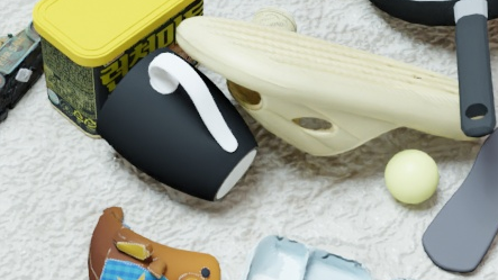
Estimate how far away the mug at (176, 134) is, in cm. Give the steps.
Edge pixels: (121, 79), (241, 178)
Actual size: about 11.1 cm
Size in the image = sqrt((241 - 121)^2 + (178 - 79)^2) = 156 px
Focal length: about 1030 px
Distance from the camera = focal length * actual size / size in the image = 1030 * 11.1 / 156 = 73.3 cm
